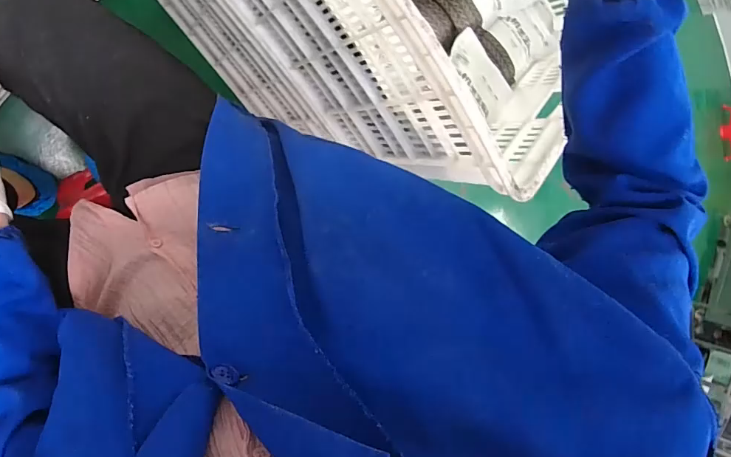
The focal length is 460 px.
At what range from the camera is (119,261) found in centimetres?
43.8

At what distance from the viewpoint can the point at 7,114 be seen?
29.28 inches

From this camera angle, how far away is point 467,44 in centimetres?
66.1

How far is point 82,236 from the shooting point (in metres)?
0.434

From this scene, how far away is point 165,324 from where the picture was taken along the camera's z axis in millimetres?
356

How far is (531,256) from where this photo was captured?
0.943 ft

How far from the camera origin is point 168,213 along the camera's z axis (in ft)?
1.318

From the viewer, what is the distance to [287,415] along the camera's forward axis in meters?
0.210

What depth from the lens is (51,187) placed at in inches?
31.75
